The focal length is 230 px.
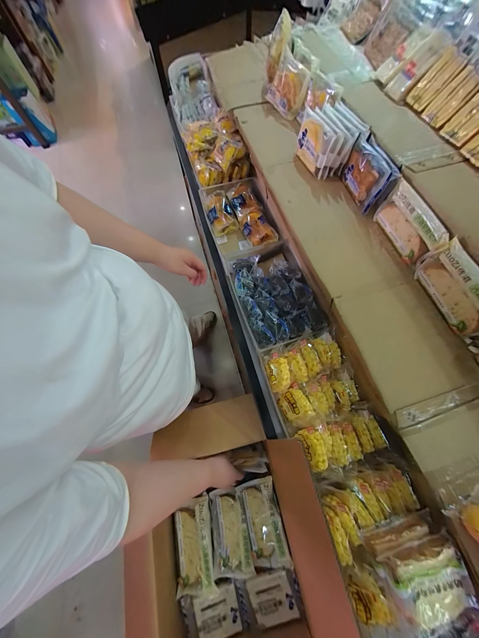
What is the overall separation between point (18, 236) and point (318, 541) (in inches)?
24.39

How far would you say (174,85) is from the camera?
1.076 m

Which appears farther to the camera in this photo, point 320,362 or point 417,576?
point 320,362

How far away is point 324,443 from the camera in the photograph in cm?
45.7

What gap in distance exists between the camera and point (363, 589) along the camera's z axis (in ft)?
1.218

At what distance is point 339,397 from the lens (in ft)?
1.668

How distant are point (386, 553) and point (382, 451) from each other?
17.6cm

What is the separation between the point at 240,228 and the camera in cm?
79.5

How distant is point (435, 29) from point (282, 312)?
0.707 meters

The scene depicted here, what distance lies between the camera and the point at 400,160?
0.512m

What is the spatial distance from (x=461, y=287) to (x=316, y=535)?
52.5cm

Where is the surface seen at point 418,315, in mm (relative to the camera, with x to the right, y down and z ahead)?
(366, -7, 467)

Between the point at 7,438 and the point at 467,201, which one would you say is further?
the point at 467,201

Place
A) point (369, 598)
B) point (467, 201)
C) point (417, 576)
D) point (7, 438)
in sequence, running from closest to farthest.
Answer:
1. point (7, 438)
2. point (417, 576)
3. point (369, 598)
4. point (467, 201)

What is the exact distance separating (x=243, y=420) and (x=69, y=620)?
1389mm

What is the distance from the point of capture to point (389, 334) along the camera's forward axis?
1.502 feet

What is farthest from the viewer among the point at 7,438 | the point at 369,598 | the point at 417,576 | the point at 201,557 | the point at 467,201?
the point at 201,557

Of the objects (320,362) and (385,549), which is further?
(320,362)

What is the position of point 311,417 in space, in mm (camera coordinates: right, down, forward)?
(155, 215, 482)

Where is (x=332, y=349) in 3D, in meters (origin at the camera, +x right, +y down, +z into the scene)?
(0.225, 0.075, 0.549)

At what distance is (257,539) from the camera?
0.558 meters

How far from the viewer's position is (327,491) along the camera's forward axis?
1.508 feet

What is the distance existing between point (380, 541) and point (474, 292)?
451mm
